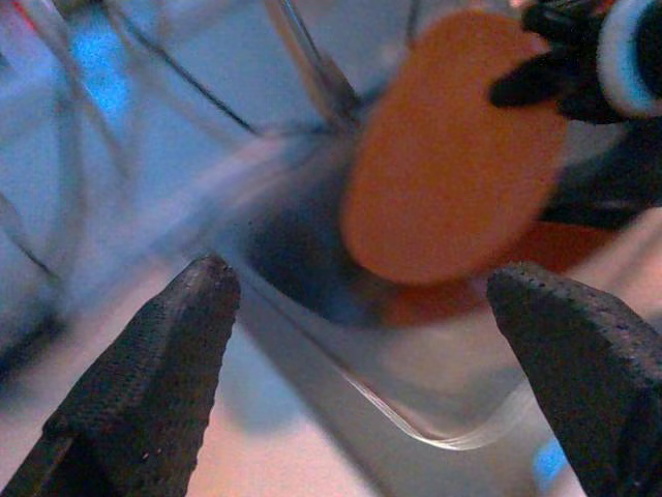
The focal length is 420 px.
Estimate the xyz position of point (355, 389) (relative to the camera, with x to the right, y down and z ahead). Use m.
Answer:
(0.010, 0.061, 0.185)

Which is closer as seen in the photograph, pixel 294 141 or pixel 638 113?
pixel 638 113

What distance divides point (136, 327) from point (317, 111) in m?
0.541

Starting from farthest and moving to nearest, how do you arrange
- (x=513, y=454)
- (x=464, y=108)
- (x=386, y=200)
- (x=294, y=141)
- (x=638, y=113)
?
(x=294, y=141), (x=386, y=200), (x=464, y=108), (x=638, y=113), (x=513, y=454)

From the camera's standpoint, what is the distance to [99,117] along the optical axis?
0.449m

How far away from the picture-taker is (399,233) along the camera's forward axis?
40.5cm

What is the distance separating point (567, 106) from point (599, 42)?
43mm

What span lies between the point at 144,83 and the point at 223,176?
138 mm

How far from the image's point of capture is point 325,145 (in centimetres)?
53.4

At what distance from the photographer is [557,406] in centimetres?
7.8

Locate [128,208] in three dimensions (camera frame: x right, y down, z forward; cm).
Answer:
(-24.1, -5.2, 49.4)

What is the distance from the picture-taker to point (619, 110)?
0.740ft

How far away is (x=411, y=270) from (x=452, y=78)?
0.172 m

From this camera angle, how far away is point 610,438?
65 millimetres

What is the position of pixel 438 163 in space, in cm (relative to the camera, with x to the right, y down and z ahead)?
(9.4, -7.9, 37.3)

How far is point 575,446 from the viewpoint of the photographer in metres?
0.073

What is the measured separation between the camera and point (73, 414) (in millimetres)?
57

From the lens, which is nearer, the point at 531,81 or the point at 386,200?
the point at 531,81

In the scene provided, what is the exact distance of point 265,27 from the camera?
51.5 cm

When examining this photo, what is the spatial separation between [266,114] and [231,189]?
10.9 centimetres

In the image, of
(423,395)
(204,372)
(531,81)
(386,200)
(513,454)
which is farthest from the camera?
(386,200)

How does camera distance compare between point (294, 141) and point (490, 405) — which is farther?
point (294, 141)

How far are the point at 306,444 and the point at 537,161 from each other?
9.45 inches
